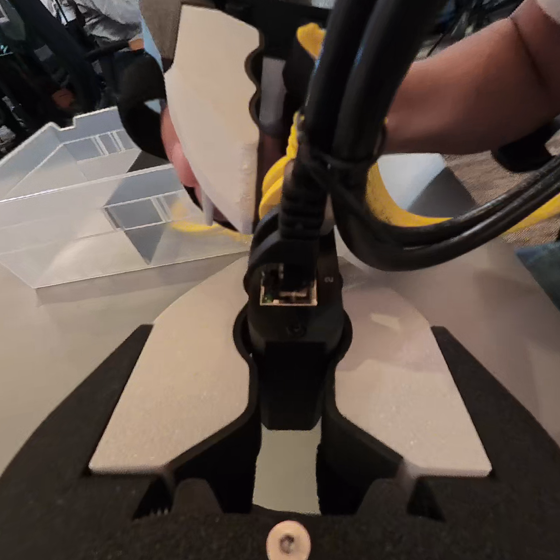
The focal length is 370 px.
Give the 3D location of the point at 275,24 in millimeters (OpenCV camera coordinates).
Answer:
(-1, -100, 148)

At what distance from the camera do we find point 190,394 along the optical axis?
0.075 m

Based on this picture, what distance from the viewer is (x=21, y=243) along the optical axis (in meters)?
0.346

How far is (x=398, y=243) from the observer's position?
84mm

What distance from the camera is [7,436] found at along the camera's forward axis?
10.36 inches

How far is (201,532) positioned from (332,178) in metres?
0.058

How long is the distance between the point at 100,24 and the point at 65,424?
7.250ft

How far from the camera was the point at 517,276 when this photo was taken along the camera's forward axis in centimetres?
25.7

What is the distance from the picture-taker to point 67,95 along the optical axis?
3.603m

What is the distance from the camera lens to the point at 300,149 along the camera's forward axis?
0.214 ft

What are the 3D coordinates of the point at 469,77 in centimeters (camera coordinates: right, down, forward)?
(15.2, -16.1, 29.0)

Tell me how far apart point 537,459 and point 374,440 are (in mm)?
28

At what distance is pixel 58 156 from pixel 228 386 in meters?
0.507

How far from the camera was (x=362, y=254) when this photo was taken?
85 millimetres

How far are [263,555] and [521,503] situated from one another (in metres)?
0.041

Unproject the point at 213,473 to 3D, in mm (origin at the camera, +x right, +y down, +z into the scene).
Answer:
(-12, 36, 69)

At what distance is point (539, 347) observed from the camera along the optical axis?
8.43 inches
